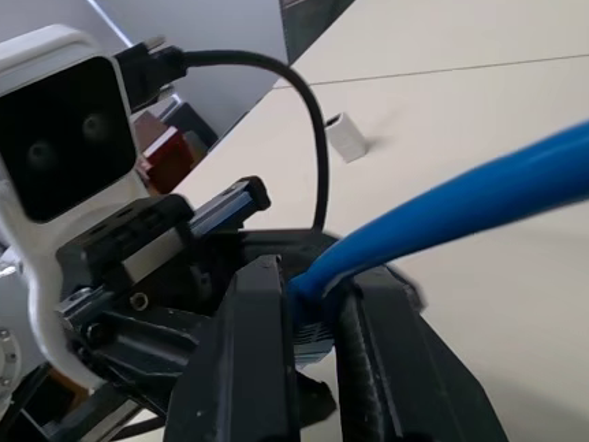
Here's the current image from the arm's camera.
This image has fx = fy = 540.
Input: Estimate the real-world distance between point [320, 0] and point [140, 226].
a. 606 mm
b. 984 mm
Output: b
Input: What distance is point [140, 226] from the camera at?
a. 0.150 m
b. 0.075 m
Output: a
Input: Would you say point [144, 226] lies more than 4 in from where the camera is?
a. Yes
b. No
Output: a
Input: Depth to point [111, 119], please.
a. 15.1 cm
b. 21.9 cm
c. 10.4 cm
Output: a
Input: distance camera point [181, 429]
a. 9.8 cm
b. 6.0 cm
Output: b
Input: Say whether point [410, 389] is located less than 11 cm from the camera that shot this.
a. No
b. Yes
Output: b
